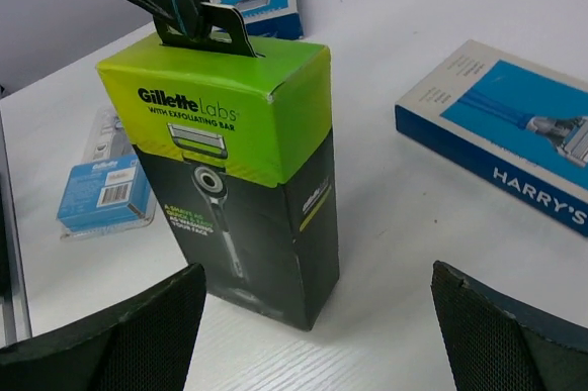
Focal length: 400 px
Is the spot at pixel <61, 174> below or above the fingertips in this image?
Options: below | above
above
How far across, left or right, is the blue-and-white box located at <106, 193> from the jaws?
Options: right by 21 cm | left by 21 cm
left by 21 cm
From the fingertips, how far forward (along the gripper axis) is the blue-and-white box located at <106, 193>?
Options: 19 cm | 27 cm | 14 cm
19 cm
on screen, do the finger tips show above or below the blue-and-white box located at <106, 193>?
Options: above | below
below
